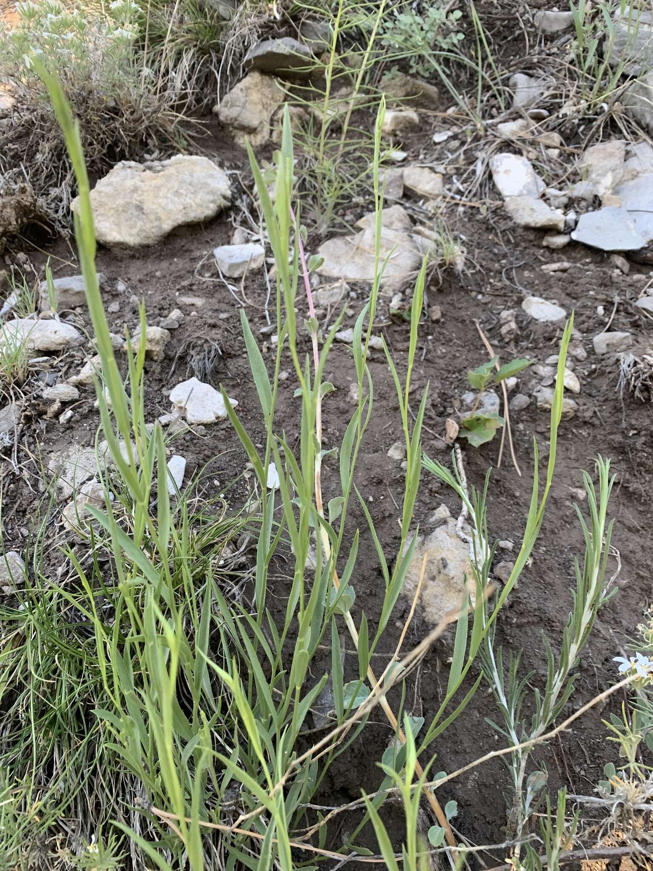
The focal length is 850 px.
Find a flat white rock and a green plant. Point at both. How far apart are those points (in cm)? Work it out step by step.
Flat white rock: at (198, 402), depth ≈ 58.2 cm
Green plant: at (480, 382), depth ≈ 58.4 cm
Offset across the image ≈ 19.2 cm
Depth offset = 58.4 - 58.2 = 0.2 cm
Distance = √(offset across the image² + depth offset²) = √(19.2² + 0.2²) = 19.2 cm
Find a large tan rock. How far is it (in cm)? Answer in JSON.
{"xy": [156, 200], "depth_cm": 72.4}
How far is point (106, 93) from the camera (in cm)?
74.8
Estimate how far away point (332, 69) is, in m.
0.803
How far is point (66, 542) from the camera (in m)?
0.495
